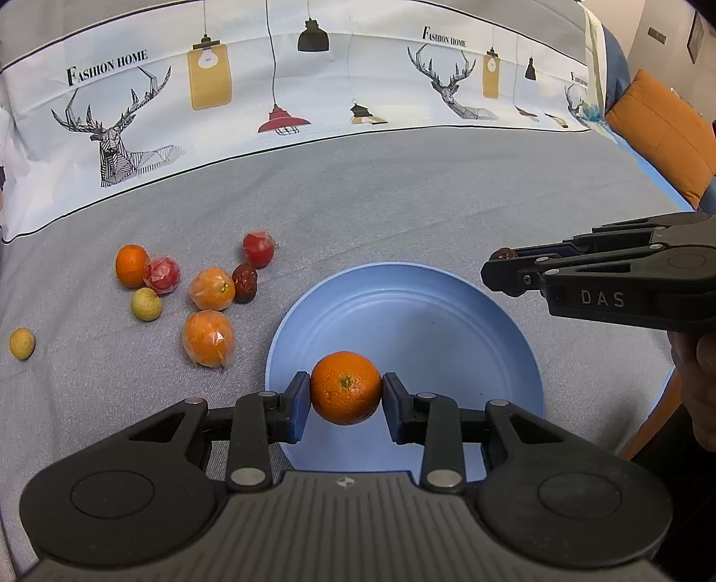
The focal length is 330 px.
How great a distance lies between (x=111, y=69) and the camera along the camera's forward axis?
11.74 inches

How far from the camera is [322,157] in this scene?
40.7 centimetres

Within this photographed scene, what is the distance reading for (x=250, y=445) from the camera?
7.4cm

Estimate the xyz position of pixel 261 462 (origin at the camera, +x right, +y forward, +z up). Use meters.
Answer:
(-0.020, 0.067, -0.036)

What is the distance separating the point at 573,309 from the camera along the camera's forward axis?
119 mm

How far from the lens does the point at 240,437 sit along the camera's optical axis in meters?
0.08

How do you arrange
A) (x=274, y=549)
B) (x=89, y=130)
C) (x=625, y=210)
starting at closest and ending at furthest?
(x=274, y=549), (x=89, y=130), (x=625, y=210)

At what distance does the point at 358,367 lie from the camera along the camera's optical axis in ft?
0.51

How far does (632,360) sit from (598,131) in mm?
1012

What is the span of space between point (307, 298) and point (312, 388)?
10.2 cm

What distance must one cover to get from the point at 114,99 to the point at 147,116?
0.07 metres

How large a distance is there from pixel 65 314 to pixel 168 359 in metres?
0.13

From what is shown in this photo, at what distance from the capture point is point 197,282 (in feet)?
0.79

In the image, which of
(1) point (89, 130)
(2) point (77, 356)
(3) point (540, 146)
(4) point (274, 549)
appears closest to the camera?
(4) point (274, 549)

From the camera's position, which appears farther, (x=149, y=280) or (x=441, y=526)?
(x=149, y=280)

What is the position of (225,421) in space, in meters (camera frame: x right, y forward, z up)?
(-0.038, 0.093, -0.036)

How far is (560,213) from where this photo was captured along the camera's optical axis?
0.42 meters

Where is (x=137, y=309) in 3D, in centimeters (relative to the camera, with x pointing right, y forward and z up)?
(-17.0, 22.9, -0.6)

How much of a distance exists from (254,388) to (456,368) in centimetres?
15.3

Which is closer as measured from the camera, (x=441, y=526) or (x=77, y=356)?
(x=441, y=526)

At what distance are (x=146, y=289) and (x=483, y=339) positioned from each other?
28.1 centimetres

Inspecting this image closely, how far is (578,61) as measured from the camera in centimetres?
69.4
